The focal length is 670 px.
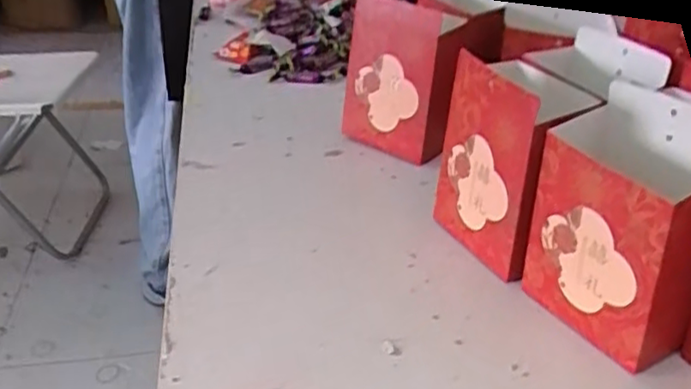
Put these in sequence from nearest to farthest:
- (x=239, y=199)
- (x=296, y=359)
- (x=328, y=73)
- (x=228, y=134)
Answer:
(x=296, y=359), (x=239, y=199), (x=228, y=134), (x=328, y=73)

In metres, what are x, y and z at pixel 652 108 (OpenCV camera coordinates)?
(0.193, -0.054, 0.418)

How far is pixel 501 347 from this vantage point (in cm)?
43.6

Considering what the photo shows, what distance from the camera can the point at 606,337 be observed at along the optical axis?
0.421m

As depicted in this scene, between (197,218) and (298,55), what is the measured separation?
0.340m

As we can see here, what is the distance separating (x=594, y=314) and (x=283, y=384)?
20.0 centimetres

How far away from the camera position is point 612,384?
0.413m

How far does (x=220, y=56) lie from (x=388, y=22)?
0.308 meters

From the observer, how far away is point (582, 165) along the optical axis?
39.4 centimetres

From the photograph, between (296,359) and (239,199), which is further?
(239,199)

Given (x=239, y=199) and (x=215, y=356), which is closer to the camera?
(x=215, y=356)

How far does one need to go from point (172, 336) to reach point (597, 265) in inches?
10.67

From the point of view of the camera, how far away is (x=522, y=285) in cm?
47.6

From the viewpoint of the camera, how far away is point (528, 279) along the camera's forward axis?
1.544 feet

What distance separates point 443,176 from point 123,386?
1.045 m

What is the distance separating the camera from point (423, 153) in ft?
2.058

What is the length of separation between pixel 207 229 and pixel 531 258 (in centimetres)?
24.9

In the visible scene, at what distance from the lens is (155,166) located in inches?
52.17

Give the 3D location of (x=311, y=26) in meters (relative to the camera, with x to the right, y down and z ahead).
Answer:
(-0.045, -0.224, 0.887)

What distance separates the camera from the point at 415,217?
1.828 ft

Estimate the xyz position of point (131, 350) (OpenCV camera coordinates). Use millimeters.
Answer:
(-457, 332, 1424)

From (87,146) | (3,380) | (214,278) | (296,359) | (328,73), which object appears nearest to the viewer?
(296,359)

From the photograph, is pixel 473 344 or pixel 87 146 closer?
pixel 473 344
